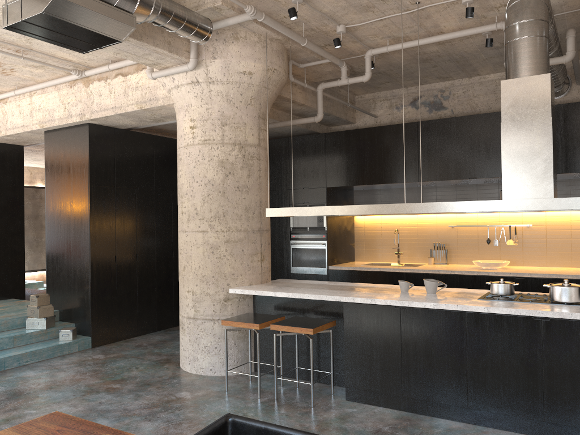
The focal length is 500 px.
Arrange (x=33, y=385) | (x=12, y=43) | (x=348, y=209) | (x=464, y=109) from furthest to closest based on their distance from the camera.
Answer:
(x=464, y=109) → (x=12, y=43) → (x=33, y=385) → (x=348, y=209)

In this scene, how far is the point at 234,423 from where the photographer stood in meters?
2.33

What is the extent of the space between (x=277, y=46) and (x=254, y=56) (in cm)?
39

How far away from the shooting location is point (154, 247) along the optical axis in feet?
25.2

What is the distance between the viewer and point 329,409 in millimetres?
4373

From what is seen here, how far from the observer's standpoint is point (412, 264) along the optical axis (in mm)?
7869

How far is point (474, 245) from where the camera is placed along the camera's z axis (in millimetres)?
7593

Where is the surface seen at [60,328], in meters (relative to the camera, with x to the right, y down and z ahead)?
(-3.06, 1.48, 6.70)

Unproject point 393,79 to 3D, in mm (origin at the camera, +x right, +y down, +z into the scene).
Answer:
(1582, -2110, 7685)

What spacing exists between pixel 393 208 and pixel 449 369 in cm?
144

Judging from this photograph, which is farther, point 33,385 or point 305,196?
point 305,196

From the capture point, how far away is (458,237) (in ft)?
25.3

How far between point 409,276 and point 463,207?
118 inches

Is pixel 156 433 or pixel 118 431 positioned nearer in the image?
pixel 118 431

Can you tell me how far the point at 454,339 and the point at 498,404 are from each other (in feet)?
1.87

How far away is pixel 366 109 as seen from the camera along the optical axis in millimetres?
8536

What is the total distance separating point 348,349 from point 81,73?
15.5ft

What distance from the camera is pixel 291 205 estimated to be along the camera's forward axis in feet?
26.7

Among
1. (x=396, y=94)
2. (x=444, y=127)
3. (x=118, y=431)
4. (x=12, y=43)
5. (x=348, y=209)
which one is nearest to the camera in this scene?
(x=118, y=431)

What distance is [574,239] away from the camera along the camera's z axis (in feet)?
22.6

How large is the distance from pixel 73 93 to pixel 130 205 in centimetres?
170

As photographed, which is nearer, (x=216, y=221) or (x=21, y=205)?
(x=216, y=221)

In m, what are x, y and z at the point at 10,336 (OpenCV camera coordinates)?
(-3.42, 1.45, 6.15)
